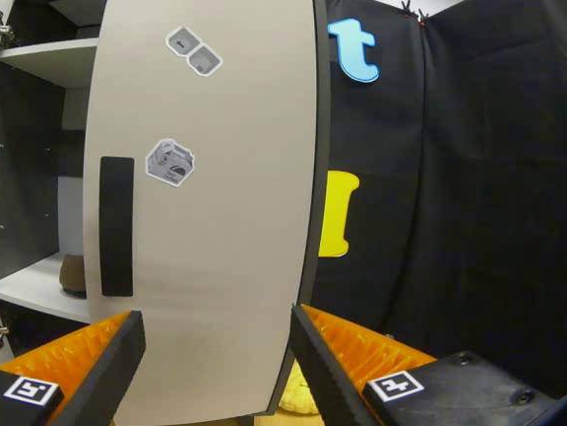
| measured depth of the point at (x=469, y=143) | 0.917 m |
| lens-to-point at (x=24, y=301) distance | 0.349 m |
| point-to-point distance the point at (x=290, y=393)–the point at (x=433, y=252) | 0.745 m |
